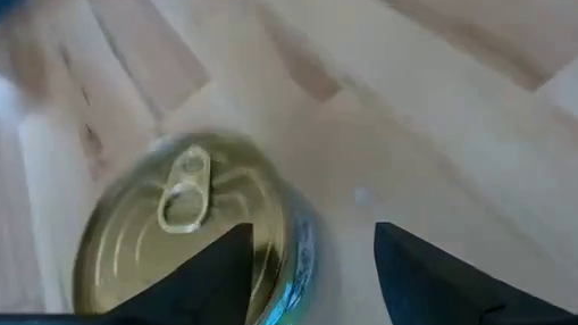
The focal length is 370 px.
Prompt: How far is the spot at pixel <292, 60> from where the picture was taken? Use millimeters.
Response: 187 millimeters

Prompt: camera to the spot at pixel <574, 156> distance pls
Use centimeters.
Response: 11.8 centimeters

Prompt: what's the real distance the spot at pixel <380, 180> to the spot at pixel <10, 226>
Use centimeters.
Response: 21.7 centimeters

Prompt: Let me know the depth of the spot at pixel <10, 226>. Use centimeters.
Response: 21.4 centimeters

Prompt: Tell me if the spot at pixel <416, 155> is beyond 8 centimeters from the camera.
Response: yes

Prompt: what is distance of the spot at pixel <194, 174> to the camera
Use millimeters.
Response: 133 millimeters

